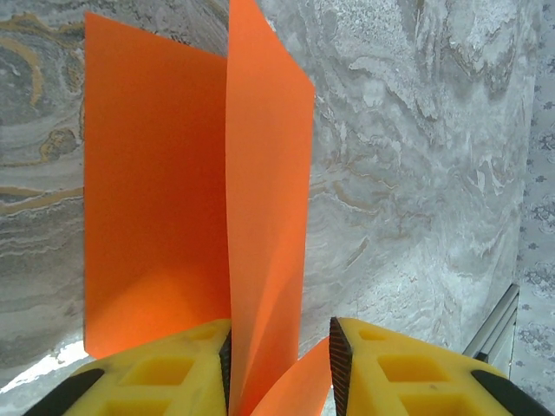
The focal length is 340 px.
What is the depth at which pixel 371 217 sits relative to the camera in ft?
0.69

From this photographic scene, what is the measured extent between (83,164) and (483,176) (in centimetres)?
38.6

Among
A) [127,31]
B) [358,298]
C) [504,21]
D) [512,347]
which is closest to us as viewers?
[127,31]

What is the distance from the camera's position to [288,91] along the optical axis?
136mm

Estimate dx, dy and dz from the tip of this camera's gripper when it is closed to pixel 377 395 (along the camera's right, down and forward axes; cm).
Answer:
(1.4, -0.5, -3.8)

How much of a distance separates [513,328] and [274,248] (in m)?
0.66

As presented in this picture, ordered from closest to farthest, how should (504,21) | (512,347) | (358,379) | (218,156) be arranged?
(358,379) < (218,156) < (504,21) < (512,347)

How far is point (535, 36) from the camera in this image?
45.9 centimetres

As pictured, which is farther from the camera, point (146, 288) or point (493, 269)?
point (493, 269)

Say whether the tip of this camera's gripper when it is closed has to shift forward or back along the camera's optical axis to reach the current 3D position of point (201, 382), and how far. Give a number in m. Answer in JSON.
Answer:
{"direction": "back", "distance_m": 0.035}

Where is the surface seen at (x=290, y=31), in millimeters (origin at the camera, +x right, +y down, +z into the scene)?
(4, -75, 143)

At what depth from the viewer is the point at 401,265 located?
0.812ft

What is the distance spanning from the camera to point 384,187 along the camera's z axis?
0.22 m

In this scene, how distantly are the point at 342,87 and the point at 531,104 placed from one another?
47.2 centimetres

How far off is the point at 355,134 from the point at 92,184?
0.14 meters

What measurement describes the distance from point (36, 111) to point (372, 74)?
16.3cm

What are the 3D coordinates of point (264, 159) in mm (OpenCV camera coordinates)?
(-6, -18, 126)

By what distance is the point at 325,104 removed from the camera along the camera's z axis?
0.17 meters

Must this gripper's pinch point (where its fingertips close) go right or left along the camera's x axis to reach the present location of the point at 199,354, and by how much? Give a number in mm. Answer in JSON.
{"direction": "left", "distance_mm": 18}

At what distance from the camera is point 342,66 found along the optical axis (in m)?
0.17

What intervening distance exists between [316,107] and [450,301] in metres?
0.28

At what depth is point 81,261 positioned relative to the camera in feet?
0.32

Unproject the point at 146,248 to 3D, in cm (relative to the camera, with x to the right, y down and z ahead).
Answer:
(-4.3, 1.3, 10.8)

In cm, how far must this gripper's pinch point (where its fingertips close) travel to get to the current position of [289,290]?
6.2

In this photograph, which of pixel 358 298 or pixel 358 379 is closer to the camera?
pixel 358 379

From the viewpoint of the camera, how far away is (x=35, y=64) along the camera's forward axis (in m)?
0.08
